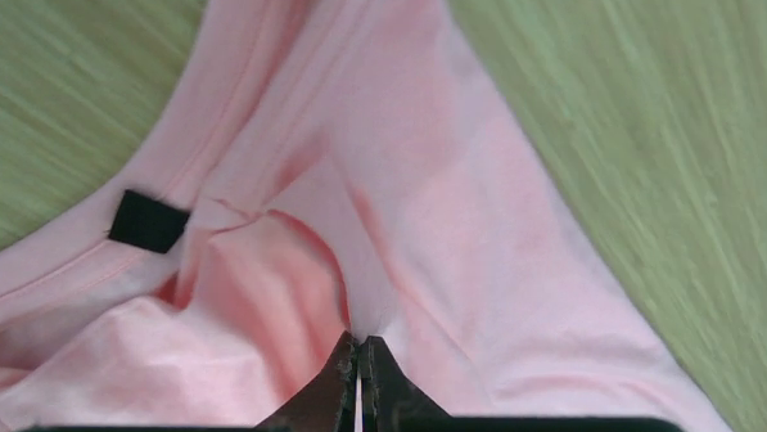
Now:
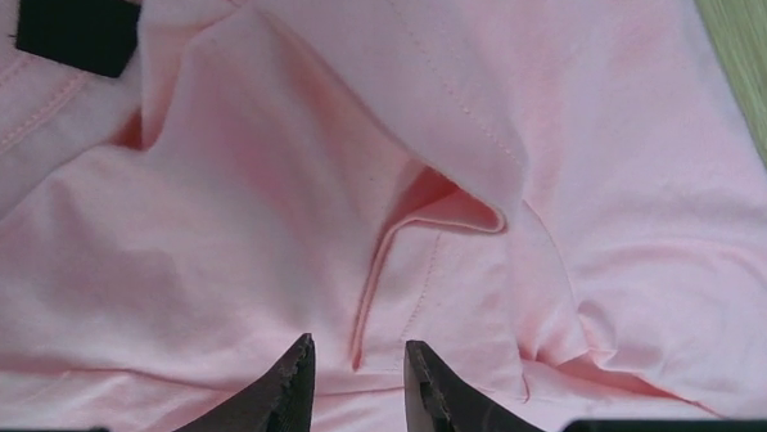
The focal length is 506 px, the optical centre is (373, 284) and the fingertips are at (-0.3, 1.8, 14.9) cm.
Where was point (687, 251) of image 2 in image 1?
[590, 380]
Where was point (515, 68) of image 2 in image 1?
[443, 252]
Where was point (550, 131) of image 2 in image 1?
[470, 293]
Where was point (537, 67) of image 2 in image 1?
[459, 251]
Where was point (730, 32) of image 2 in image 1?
[603, 230]
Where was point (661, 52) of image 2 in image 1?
[550, 244]
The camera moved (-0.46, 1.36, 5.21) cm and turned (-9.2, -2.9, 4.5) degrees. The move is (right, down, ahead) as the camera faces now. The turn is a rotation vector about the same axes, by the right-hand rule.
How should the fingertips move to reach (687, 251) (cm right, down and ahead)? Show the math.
Match in image 1: (590, 380)
Lens distortion: small
With the camera's turn undone = (590, 380) rotated by (9.2, 2.9, -4.5) degrees = (621, 281)
Parallax in x = 621 - 687 = -66 px
Pixels from centre = 621 - 373 = 248 px
Depth = (focal length * move right - pixels from centre * move ahead) / parallax = (506 * (-0.46) - 248 * 5.21) / (-66) = (-232.76 - 1292.08) / (-66) = -1524.84 / (-66) = 23.1 cm
Right of the camera: about 14.6 cm
Down from the camera: about -1.5 cm
From the fingertips = (right, down, depth) - fingertips = (14.6, -1.5, 23.1) - (-0.3, 1.8, 14.9) = (14.9, -3.3, 8.2) cm
Between the fingers? no
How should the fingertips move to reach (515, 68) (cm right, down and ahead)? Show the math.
Match in image 1: (443, 252)
Lens distortion: small
With the camera's turn undone = (443, 252) rotated by (9.2, 2.9, -4.5) degrees = (465, 162)
Parallax in y = 162 - 68 = 94 px
Pixels from centre = 162 - 284 = -122 px
Depth = (focal length * move down - pixels from centre * move ahead) / parallax = (506 * 1.36 - (-122) * 5.21) / 94 = (688.16 - (-635.62)) / 94 = 1323.78 / 94 = 14.1 cm
Right of the camera = (x - centre x) * depth / focal length = (515 - 373) * 14.1 / 506 = 4.0 cm
Down from the camera = (y - centre y) * depth / focal length = (68 - 284) * 14.1 / 506 = -6.0 cm
From the fingertips = (right, down, depth) - fingertips = (4.0, -6.0, 14.1) - (-0.3, 1.8, 14.9) = (4.3, -7.8, -0.8) cm
Between the fingers? no
